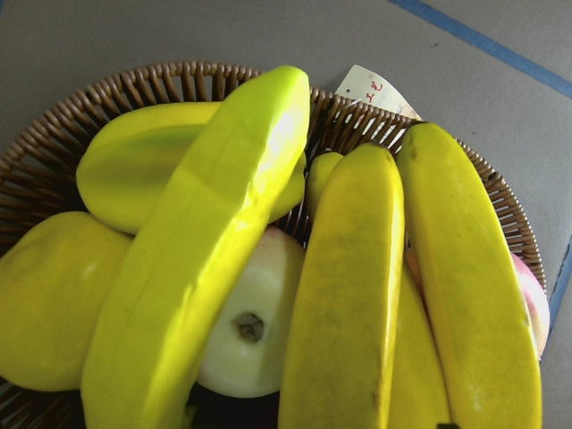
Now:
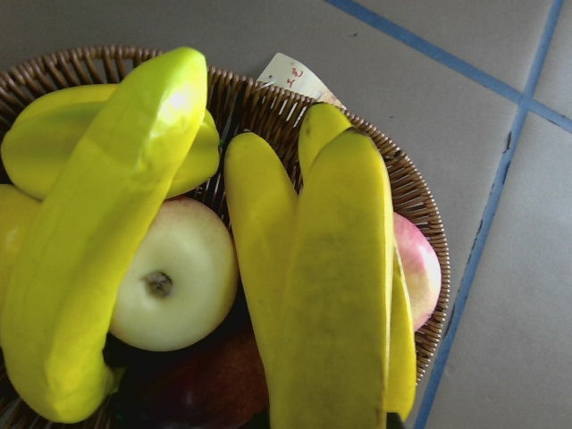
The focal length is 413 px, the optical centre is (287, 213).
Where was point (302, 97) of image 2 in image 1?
[392, 115]
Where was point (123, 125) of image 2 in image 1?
[227, 155]
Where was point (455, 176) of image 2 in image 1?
[540, 197]
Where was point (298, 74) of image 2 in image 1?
[377, 88]
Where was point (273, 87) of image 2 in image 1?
[361, 104]
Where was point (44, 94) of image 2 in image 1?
[119, 114]
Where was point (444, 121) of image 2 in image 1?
[529, 137]
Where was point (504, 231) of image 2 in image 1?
out of view
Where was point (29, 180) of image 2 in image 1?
[109, 211]
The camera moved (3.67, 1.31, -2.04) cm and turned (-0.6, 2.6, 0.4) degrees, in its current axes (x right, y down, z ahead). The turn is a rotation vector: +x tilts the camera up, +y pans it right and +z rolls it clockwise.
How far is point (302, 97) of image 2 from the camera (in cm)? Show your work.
Same point in image 1: (392, 115)
Lens distortion: small
Corrected for the turn = (392, 115) rotated by (0.6, -2.6, -0.4) degrees = (372, 111)
Disparity in x = 372 - 302 = 70 px
Pixels from centre = 372 - 287 = 85 px
Depth = (focal length * move right - pixels from centre * move ahead) / disparity = (413 * 3.67 - 85 * (-2.04)) / 70 = (1515.71 - (-173.4)) / 70 = 1689.11 / 70 = 24.1 cm
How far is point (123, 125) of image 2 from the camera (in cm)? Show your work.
Same point in image 1: (227, 155)
Lens distortion: small
Corrected for the turn = (227, 155) rotated by (0.6, -2.6, -0.4) degrees = (207, 151)
Disparity in x = 207 - 123 = 84 px
Pixels from centre = 207 - 287 = -80 px
Depth = (focal length * move right - pixels from centre * move ahead) / disparity = (413 * 3.67 - (-80) * (-2.04)) / 84 = (1515.71 - 163.2) / 84 = 1352.51 / 84 = 16.1 cm
